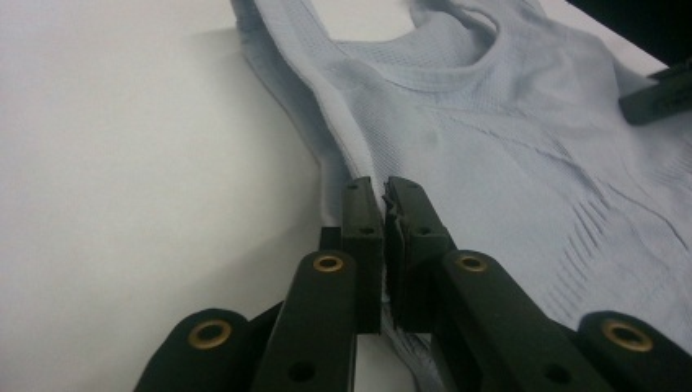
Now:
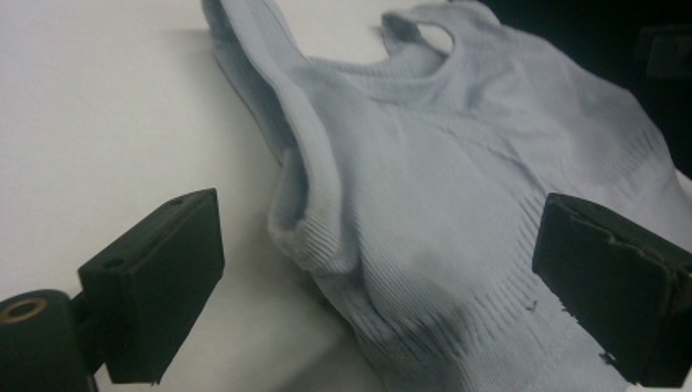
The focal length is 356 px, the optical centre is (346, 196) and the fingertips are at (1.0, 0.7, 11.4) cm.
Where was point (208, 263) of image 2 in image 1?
[319, 217]
